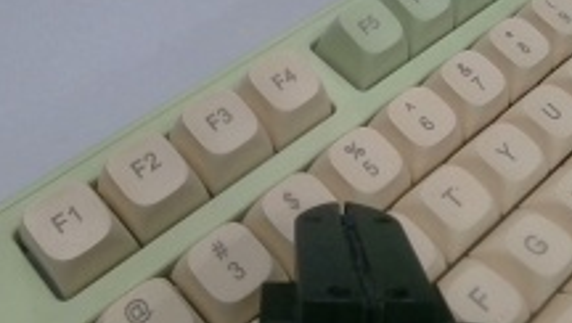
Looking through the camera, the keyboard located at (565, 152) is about 13.9 cm away.
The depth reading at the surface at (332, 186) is 12.4 cm.
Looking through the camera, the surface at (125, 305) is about 10.3 cm away.
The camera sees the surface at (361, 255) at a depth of 8.5 cm.
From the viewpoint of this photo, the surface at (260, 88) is 13.3 cm away.
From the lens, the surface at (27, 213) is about 11.0 cm away.
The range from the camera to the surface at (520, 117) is 14.0 cm.
